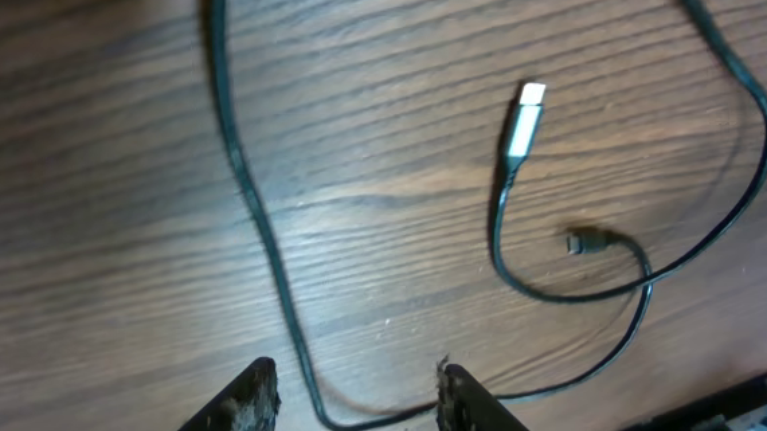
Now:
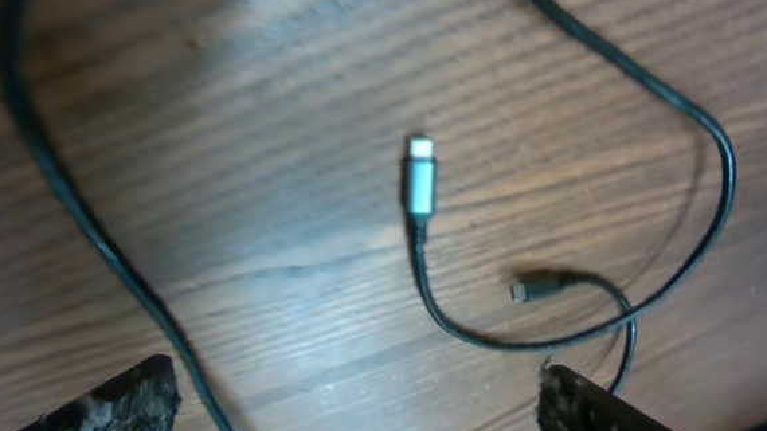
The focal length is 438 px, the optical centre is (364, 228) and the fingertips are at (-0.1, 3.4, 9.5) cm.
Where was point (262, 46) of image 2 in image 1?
out of view
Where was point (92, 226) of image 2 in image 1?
[231, 130]
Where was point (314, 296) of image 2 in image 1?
[399, 228]
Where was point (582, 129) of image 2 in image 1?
[660, 96]
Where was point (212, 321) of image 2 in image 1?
[307, 243]
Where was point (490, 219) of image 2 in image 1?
[563, 172]
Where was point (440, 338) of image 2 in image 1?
[492, 283]
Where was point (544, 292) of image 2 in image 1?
[595, 247]
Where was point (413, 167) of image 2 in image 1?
[519, 110]
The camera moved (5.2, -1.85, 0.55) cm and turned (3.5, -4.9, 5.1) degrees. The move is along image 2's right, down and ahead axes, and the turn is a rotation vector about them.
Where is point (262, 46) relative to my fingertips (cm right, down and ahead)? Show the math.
Match in image 1: out of view, so can't triangulate
Estimated depth: about 12.5 cm
Right of the camera = (x - centre x) * depth / focal length = (262 - 364) * 12.5 / 438 = -2.9 cm
Down from the camera = (y - centre y) * depth / focal length = (46 - 228) * 12.5 / 438 = -5.2 cm
Offset = (right, down, depth) - fingertips = (-2.9, -5.2, 12.5) - (-0.1, 3.4, 9.5) = (-2.8, -8.6, 3.0) cm
Between the fingers? no
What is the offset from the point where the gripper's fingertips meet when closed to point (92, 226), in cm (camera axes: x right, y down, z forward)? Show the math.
Match in image 1: (231, 130)
Lens distortion: small
Without the rotation = (231, 130) rotated by (-3.5, 4.9, -5.1) degrees = (265, 170)
Shift in x = 265 - 92 = 173 px
Pixels from centre = 265 - 364 = -99 px
Depth = (focal length * move right - pixels from centre * move ahead) / shift = (438 * 5.2 - (-99) * 0.55) / 173 = (2277.6 - (-54.45)) / 173 = 2332.05 / 173 = 13.5 cm
Right of the camera = (x - centre x) * depth / focal length = (92 - 364) * 13.5 / 438 = -8.4 cm
Down from the camera = (y - centre y) * depth / focal length = (226 - 228) * 13.5 / 438 = -0.1 cm
Offset = (right, down, depth) - fingertips = (-8.4, -0.1, 13.5) - (-0.1, 3.4, 9.5) = (-8.3, -3.5, 4.0) cm
Between the fingers? no
